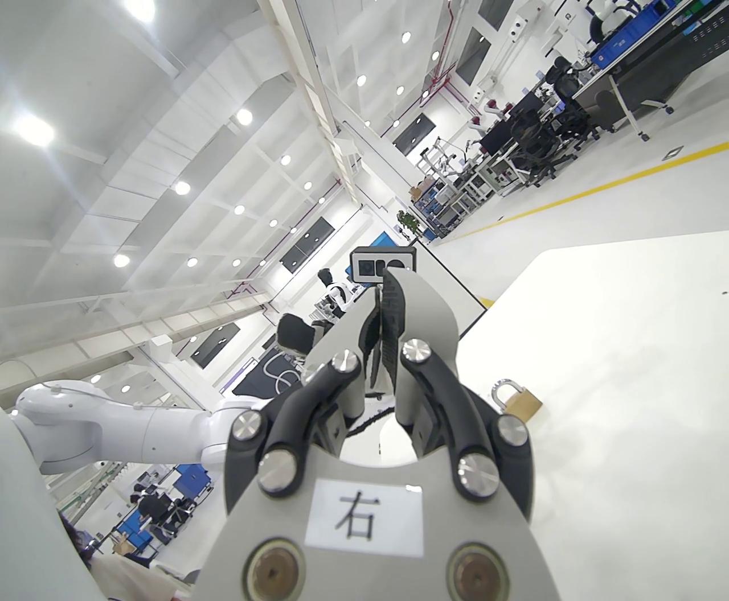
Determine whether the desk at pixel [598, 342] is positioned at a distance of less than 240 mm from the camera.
no
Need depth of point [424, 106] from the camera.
639.7 cm
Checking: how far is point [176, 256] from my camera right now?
451.7 cm
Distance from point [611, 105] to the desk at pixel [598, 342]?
387.7 cm
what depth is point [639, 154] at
223.3 cm
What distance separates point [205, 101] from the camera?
281.4 cm
